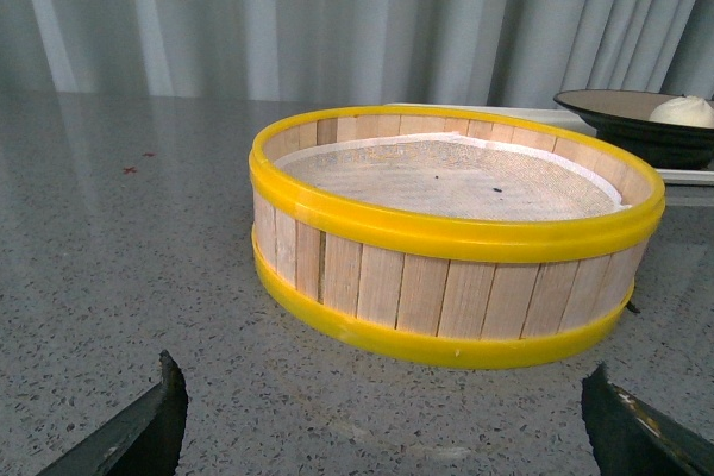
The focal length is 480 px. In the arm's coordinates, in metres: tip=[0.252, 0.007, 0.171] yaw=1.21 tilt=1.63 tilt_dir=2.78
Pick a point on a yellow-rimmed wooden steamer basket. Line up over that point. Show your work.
Yellow-rimmed wooden steamer basket: pixel (405, 285)
Going straight down, the gripper lands: below the picture
Offset right in the picture ≈ 0.018 m
Offset up in the picture ≈ 0.088 m
Picture right, in the arm's axes = (cos(yaw), sin(yaw)) = (cos(1.21), sin(1.21)) = (0.353, 0.936)
Picture up, in the arm's axes = (-sin(yaw), cos(yaw)) = (-0.936, 0.353)
Move = offset right · picture right + offset up · picture up = 0.018 · (0.353, 0.936) + 0.088 · (-0.936, 0.353) = (-0.076, 0.048) m
Goal = tip + move = (0.252, 0.007) + (-0.076, 0.048) = (0.176, 0.055) m
Length of the move = √((-0.076)² + 0.048²) = 0.090 m
Lined up already (within 0.02 m)? 0.090 ≥ 0.02, so no
